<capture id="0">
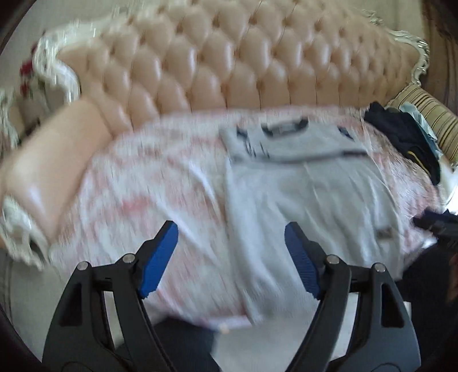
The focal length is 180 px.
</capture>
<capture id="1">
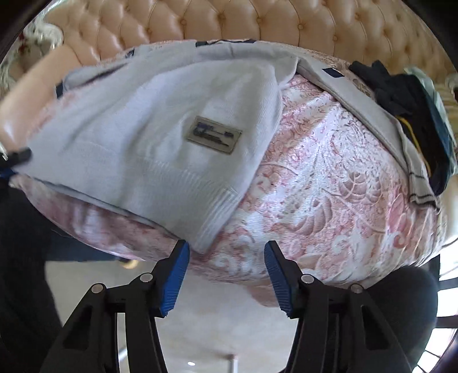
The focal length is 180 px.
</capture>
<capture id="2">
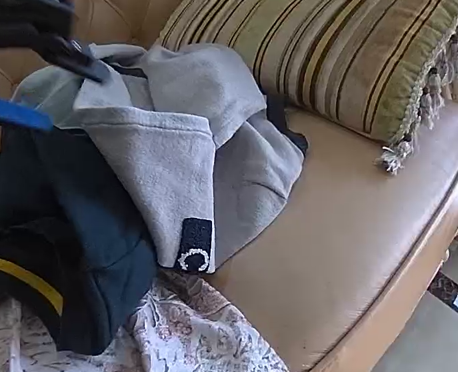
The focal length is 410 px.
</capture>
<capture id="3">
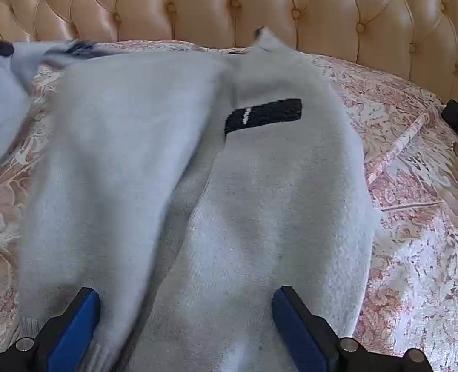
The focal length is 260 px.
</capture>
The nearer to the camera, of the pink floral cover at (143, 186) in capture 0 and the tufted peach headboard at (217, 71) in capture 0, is the pink floral cover.
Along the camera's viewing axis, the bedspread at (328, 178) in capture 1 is 0.136m out.
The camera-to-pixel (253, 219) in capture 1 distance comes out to 0.117m.
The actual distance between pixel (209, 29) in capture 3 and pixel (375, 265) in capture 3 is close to 0.493m.
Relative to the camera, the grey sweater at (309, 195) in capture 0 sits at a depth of 0.286m.
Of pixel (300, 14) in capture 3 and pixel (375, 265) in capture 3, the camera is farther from pixel (300, 14) in capture 3.
